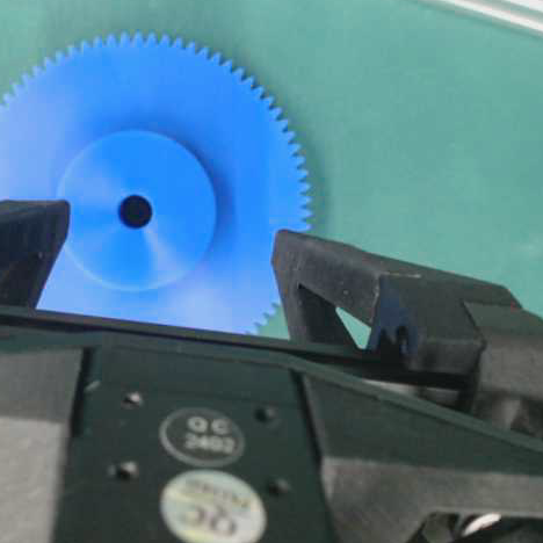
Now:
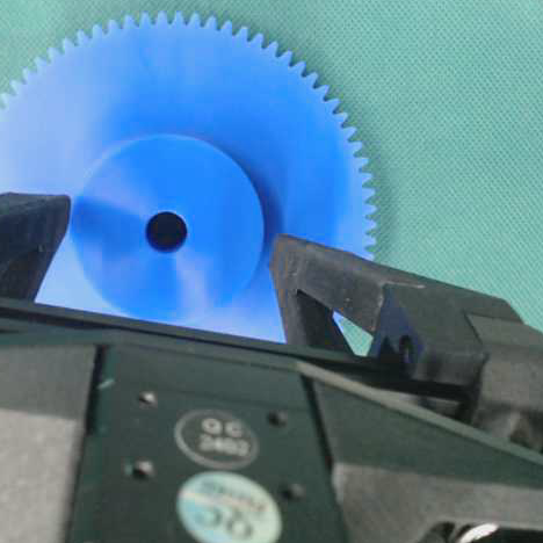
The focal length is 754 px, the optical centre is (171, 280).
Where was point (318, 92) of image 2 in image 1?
[255, 92]
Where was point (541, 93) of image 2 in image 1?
[443, 86]
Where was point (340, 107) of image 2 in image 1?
[275, 104]
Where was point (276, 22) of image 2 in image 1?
[219, 38]
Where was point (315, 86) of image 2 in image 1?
[252, 88]
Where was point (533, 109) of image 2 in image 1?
[437, 100]
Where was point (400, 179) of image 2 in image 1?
[331, 164]
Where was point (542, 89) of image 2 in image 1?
[443, 84]
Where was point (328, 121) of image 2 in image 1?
[265, 115]
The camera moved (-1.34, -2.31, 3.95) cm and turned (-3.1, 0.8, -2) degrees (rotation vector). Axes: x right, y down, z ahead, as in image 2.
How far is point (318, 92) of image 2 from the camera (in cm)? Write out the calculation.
Match in image 1: (255, 92)
Lens distortion: small
With the camera's turn undone = (255, 92) rotated by (3.1, -0.8, 2) degrees = (253, 51)
Disparity in x = 253 - 318 = -65 px
Pixels from centre = 253 - 171 = 82 px
Depth = (focal length * move right - pixels from centre * move ahead) / disparity = (754 * (-1.34) - 82 * 3.95) / (-65) = (-1010.36 - 323.9) / (-65) = -1334.26 / (-65) = 20.5 cm
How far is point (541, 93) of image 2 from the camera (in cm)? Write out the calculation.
Match in image 1: (443, 86)
Lens distortion: small
With the camera's turn undone = (443, 86) rotated by (3.1, -0.8, 2) degrees = (443, 53)
Disparity in x = 443 - 541 = -98 px
Pixels from centre = 443 - 171 = 272 px
Depth = (focal length * move right - pixels from centre * move ahead) / disparity = (754 * (-1.34) - 272 * 3.95) / (-98) = (-1010.36 - 1074.4) / (-98) = -2084.76 / (-98) = 21.3 cm
